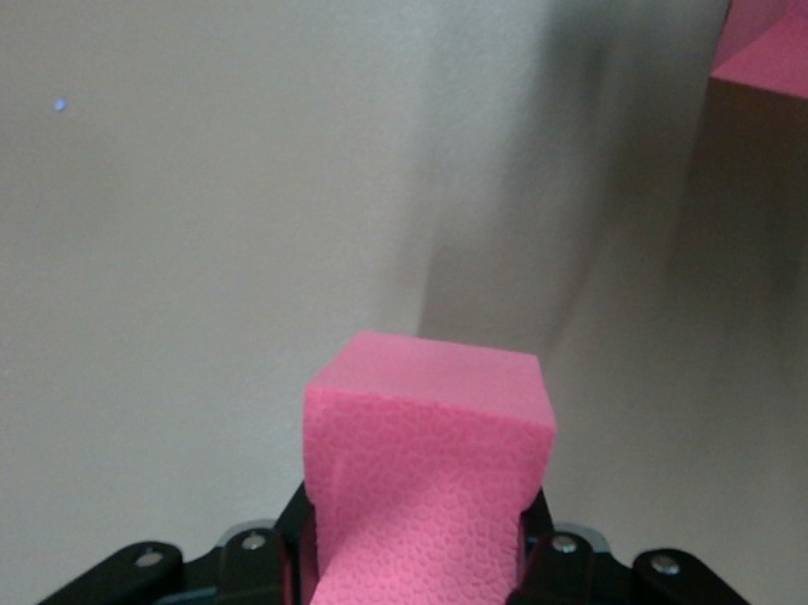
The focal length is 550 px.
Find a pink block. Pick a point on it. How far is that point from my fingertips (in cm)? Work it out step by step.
Where the fingertips would meet: pixel (422, 512), depth ≈ 16.4 cm
Pink block: pixel (429, 434), depth ≈ 12.6 cm
Forward = object depth - fingertip depth = 12.6 - 16.4 = -3.8 cm
Right of the fingertips ≈ 0.4 cm
Down from the fingertips ≈ -3.3 cm
Total distance = √(forward² + right² + down²) = √((-3.8)² + 0.4² + (-3.3)²) = 5.0 cm
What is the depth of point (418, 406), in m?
0.125
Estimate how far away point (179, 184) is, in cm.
25.3
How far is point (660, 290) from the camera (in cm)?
25.2
